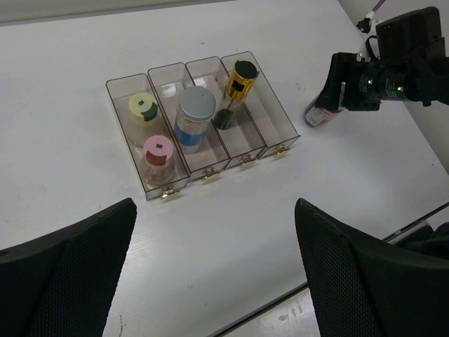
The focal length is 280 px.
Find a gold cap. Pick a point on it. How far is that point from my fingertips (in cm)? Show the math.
Where the fingertips would meet: at (213, 201), depth ≈ 14.9 cm
Gold cap: at (245, 73), depth ≈ 44.0 cm
Ahead = object depth - fingertip depth = 44.0 - 14.9 = 29.1 cm
Right of the fingertips ≈ 4.0 cm
Down from the fingertips ≈ -17.3 cm
Total distance = √(ahead² + right² + down²) = √(29.1² + 4.0² + (-17.3)²) = 34.1 cm
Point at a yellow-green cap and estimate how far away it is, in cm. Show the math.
Pixel: (142, 104)
Opposite edges: (143, 93), (143, 126)
Size in pixels = 126 - 93 = 33 px
Real size ≈ 5.5 cm
Depth = focal length × real size / size in pixels = 280 × 5.5 / 33 = 46.7 cm
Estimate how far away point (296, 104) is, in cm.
66.4
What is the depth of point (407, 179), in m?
0.671
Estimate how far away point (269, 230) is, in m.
0.545
